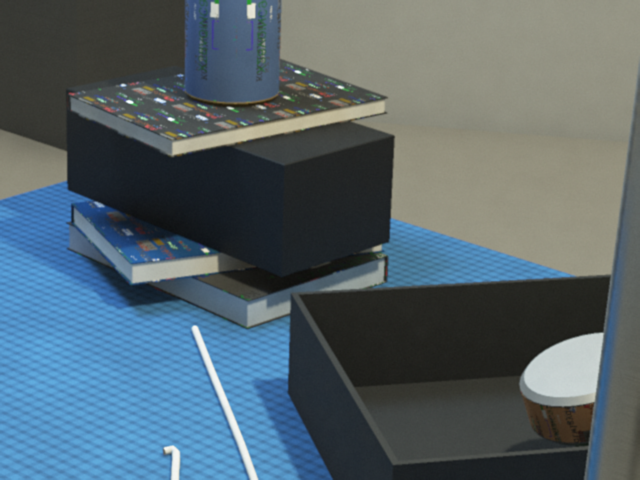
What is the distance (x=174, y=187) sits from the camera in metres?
1.48

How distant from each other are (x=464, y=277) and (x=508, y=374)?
0.20 m

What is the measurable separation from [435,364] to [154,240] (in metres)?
0.27

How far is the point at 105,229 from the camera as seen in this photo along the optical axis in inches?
59.03

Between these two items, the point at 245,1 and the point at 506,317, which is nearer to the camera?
the point at 506,317

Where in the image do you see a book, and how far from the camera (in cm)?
(213, 127), 141.8 cm

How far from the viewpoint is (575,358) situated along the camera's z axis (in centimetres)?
119.5

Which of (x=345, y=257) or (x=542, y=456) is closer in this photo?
(x=542, y=456)

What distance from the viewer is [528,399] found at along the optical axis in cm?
117.5

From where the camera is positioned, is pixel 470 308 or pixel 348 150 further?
pixel 348 150

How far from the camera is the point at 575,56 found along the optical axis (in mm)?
4244

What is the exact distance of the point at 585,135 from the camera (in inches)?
169.35

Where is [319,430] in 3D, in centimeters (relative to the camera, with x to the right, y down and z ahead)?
(0.0, 12.3, 123.2)

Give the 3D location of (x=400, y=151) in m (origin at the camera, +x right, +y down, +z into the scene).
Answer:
(0.176, -0.193, 4.168)

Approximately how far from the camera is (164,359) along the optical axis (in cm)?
136.9

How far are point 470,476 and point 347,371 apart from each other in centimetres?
26.0

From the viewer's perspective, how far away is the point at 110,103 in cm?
146.8

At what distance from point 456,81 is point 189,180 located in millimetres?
2886
